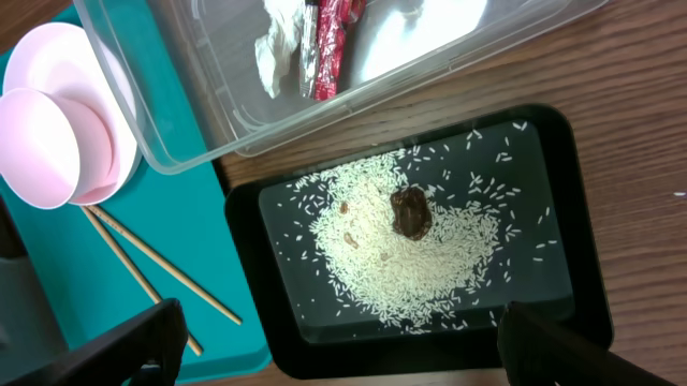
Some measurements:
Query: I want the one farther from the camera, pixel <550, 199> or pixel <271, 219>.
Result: Pixel <271, 219>.
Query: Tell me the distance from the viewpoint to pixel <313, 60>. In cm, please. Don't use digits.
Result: Twenty-six centimetres.
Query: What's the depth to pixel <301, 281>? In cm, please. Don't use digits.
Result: Thirty-four centimetres.
